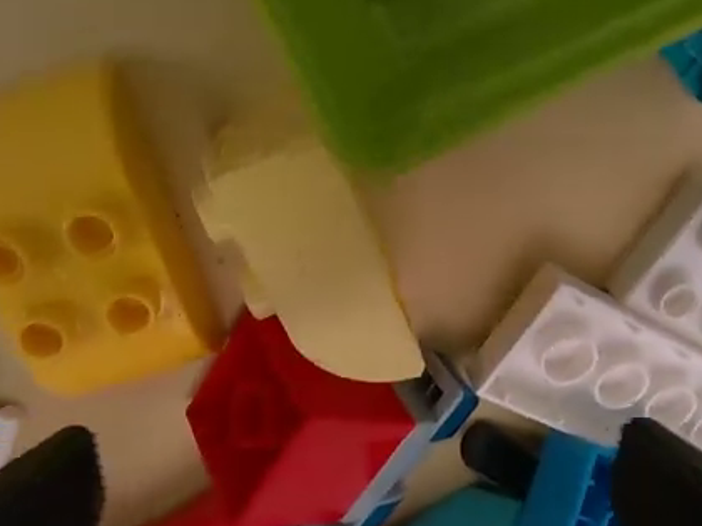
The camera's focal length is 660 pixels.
Operator: What's the planar correction from the current tool axis to the yellow block @ <74, 227>?
Robot: 52 millimetres to the left, 20 millimetres up
Operator: What left-right shift would put the TCP in line with the red block @ <274, 418>?
Robot: 17 millimetres to the left
Operator: Give me the depth of the yellow block @ <74, 227>.
Robot: 119 millimetres
Operator: Given the gripper's current pointing direction, how far ahead of the fingertips is the red block @ <274, 418>?
Robot: 34 millimetres
